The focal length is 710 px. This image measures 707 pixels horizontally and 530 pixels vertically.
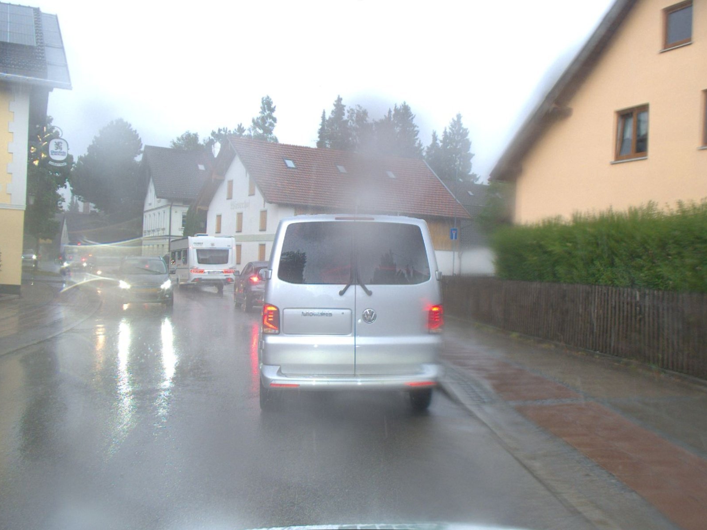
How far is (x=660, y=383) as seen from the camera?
28.8ft

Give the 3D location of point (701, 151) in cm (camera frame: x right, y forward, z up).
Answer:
(749, 1532, 234)

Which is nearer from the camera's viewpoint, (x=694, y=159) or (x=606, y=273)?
(x=606, y=273)

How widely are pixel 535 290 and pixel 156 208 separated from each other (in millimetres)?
64000

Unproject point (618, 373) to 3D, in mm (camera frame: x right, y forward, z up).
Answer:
(3479, 9366, -1361)

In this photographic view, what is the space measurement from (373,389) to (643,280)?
556 centimetres

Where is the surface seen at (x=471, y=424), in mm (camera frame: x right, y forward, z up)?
(1102, 6653, -1419)

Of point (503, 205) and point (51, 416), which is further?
point (503, 205)

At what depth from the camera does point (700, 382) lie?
866 centimetres

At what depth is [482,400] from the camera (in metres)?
6.57

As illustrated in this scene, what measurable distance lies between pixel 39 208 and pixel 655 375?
3914 cm

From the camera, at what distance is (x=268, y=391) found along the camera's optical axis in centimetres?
648

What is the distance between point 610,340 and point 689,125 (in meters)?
7.04

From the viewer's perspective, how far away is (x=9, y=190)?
23.5 m

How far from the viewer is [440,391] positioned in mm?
6630

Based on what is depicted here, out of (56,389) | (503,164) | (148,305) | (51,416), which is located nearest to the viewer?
(51,416)

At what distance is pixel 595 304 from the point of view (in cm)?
1142

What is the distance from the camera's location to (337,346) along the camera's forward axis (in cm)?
662

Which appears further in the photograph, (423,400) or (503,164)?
(503,164)

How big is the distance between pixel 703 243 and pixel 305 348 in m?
5.45

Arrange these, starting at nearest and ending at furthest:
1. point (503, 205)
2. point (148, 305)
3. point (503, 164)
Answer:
point (503, 164), point (148, 305), point (503, 205)

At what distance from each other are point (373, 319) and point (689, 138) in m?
11.9

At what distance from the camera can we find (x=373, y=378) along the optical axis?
259 inches
